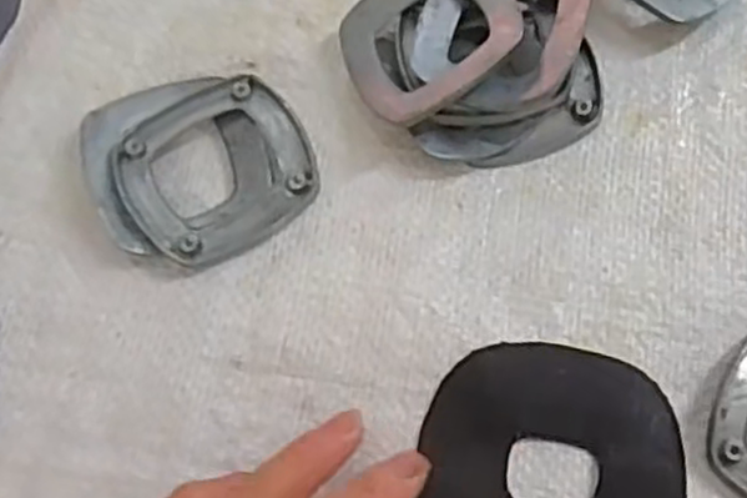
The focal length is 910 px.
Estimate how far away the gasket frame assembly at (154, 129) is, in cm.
31.0
